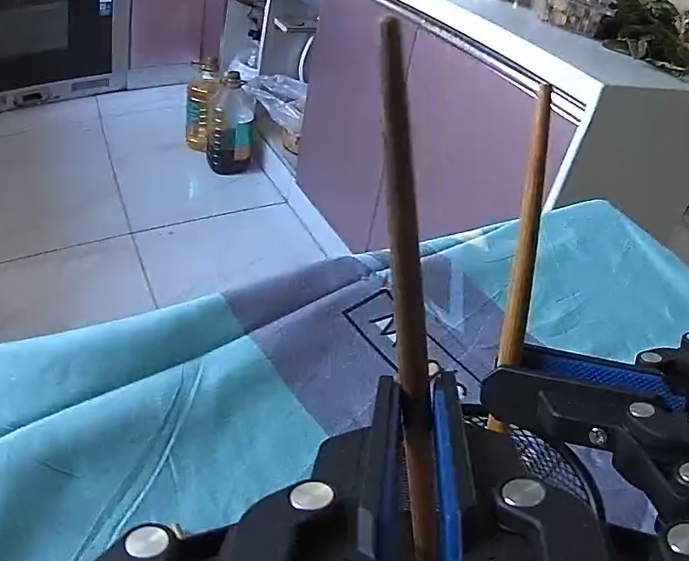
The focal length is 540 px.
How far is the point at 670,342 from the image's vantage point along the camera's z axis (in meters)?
0.387

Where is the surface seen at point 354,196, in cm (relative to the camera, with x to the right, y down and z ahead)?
(2.2, -20.8, 131.1)

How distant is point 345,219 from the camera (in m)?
1.369

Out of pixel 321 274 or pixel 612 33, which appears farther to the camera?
pixel 612 33

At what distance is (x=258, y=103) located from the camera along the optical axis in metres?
1.751

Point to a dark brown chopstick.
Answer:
[398,213]

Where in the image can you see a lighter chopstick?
(529, 213)

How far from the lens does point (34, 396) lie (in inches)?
10.36

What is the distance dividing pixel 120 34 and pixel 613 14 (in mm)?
1973

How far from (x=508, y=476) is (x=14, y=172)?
79.14 inches

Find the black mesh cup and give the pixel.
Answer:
(546, 458)

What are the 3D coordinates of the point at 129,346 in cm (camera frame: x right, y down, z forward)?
(-13.1, 4.0, 30.5)

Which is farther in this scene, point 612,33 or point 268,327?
point 612,33

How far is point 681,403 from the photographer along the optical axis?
0.146m

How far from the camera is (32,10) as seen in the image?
67.21 inches

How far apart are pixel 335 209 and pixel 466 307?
3.455 feet

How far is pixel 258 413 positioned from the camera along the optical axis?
0.297 metres

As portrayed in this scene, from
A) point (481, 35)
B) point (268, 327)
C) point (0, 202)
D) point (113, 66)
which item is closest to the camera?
point (268, 327)

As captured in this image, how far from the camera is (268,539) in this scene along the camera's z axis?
72 millimetres

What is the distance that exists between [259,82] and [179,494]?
1.606m
